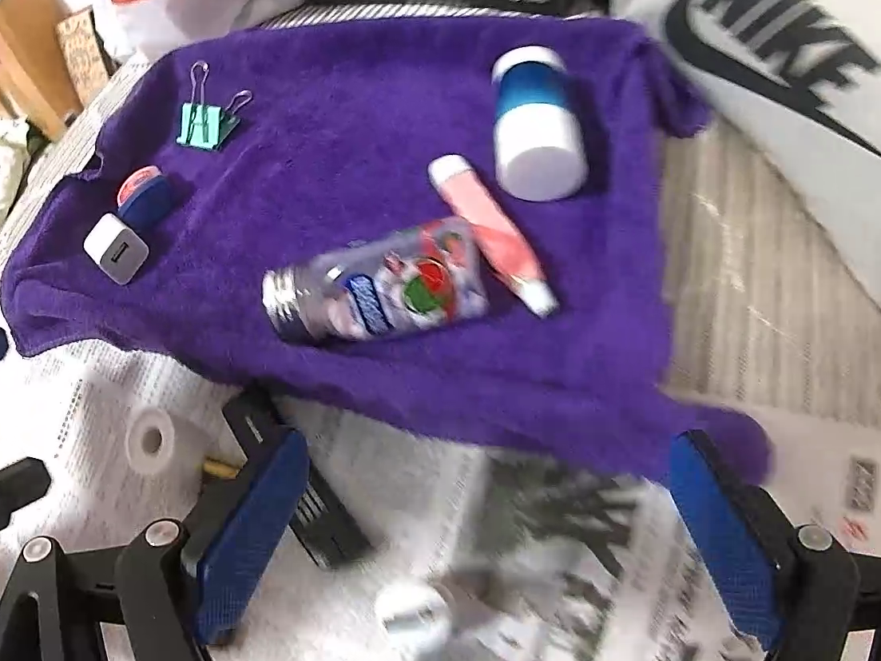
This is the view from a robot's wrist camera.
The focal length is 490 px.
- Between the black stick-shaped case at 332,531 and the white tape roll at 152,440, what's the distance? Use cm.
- around 8.4 centimetres
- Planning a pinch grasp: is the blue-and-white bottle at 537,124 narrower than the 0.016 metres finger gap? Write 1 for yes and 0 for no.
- 0
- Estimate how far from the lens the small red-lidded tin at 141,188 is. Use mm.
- around 223 millimetres
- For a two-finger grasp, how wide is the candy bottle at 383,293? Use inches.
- around 1.4 inches
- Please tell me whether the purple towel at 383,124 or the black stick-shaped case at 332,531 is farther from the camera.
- the purple towel
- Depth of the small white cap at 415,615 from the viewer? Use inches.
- around 5.0 inches
